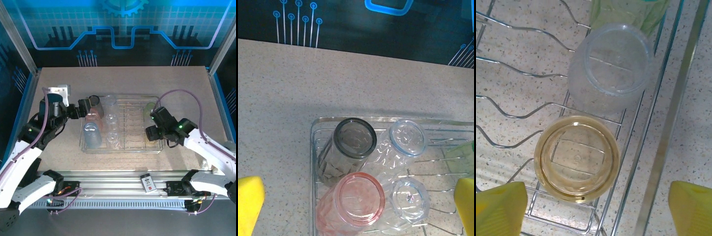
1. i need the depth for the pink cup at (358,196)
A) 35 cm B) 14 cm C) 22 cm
C) 22 cm
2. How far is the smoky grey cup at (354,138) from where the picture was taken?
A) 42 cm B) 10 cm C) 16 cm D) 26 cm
D) 26 cm
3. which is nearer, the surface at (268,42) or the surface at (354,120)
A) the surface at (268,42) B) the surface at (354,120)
B) the surface at (354,120)
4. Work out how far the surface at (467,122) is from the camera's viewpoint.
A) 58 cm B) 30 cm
A) 58 cm
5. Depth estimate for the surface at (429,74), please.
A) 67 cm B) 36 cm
A) 67 cm
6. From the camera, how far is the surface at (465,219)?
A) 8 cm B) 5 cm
A) 8 cm
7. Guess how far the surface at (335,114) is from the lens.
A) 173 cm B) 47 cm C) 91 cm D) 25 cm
B) 47 cm
